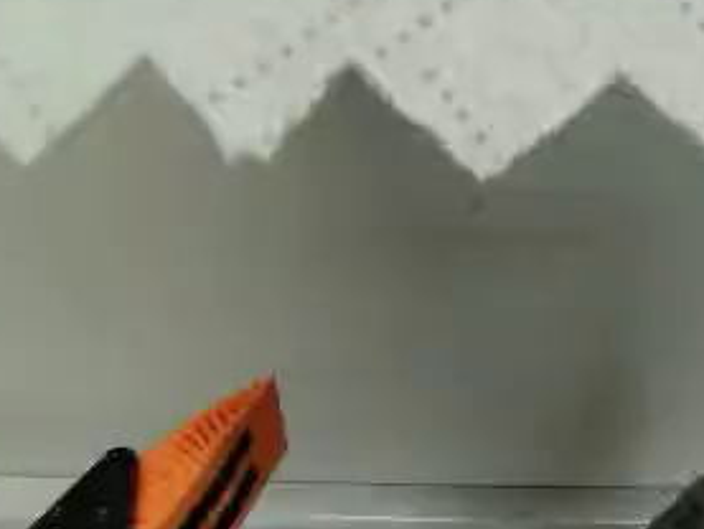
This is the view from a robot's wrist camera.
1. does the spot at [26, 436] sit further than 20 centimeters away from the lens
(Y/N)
Y
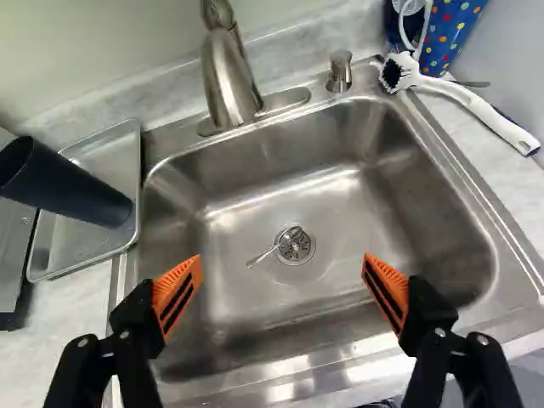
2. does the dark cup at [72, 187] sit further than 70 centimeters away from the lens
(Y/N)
N
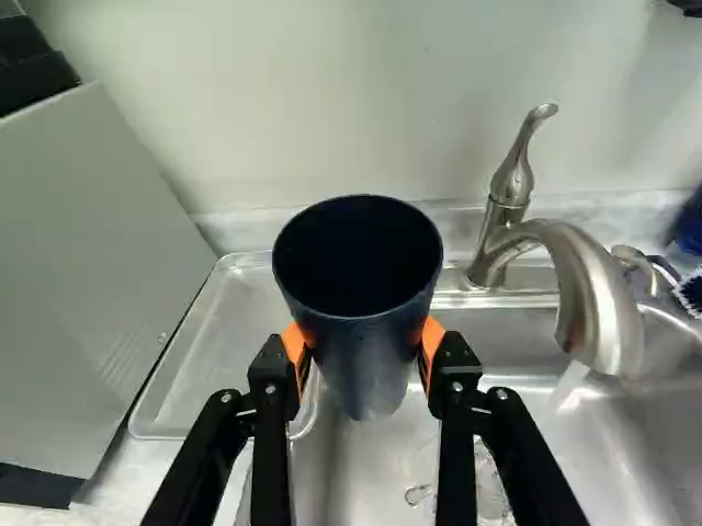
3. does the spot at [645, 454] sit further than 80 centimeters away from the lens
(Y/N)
N
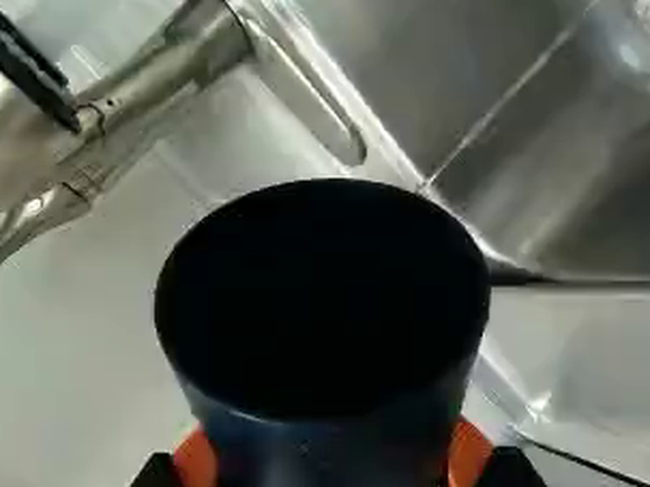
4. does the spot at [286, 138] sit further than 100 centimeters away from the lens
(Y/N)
N
